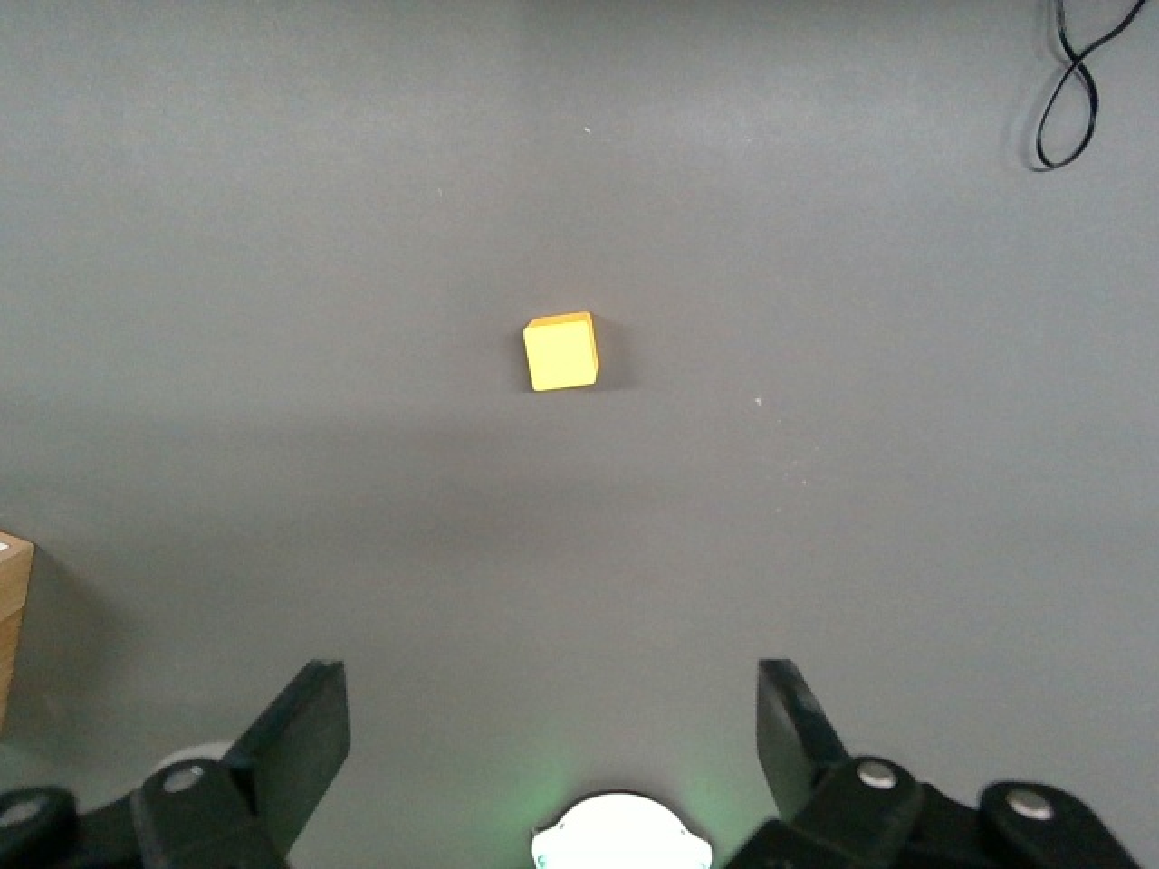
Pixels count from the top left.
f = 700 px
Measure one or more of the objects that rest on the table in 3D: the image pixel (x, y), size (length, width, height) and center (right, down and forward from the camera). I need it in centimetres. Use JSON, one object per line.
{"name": "yellow cube", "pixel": [562, 352], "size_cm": [5.2, 5.2, 5.4], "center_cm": [-1.2, -6.9, 56.3]}

